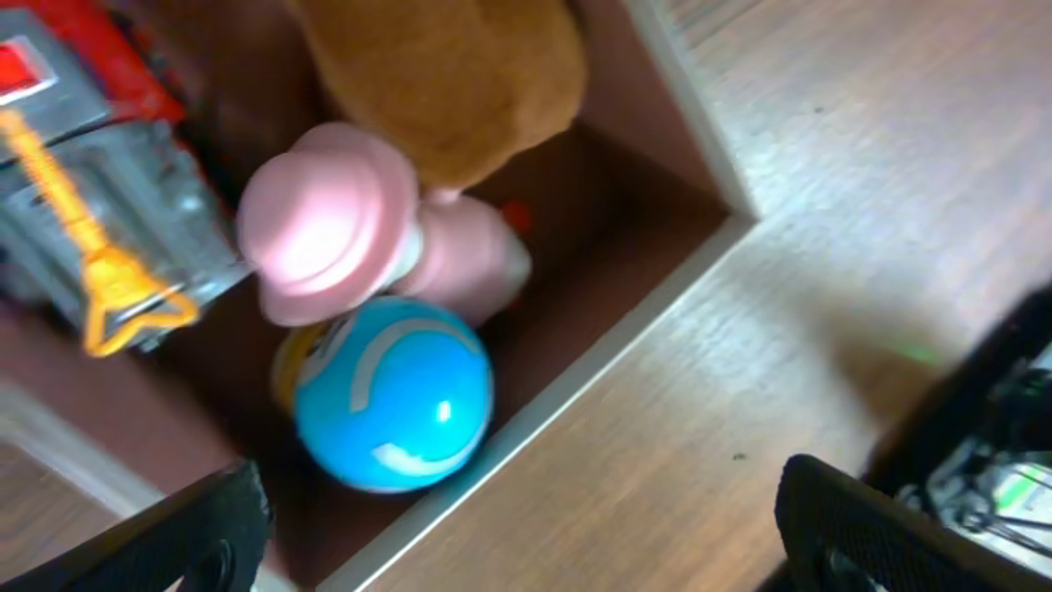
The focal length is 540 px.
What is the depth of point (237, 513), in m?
0.09
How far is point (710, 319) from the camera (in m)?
0.30
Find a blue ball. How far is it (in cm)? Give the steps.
Location: (396, 380)
Edges: (299, 374), (488, 418)
Span in the image = √((488 - 299)² + (418 - 374)²) = 194 px
Real span ≈ 5.6 cm
Depth = focal length × real span / span in the image = 540 × 5.6 / 194 = 15.6 cm
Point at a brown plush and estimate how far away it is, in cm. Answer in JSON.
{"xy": [454, 73], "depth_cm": 15.2}
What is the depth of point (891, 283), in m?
0.35
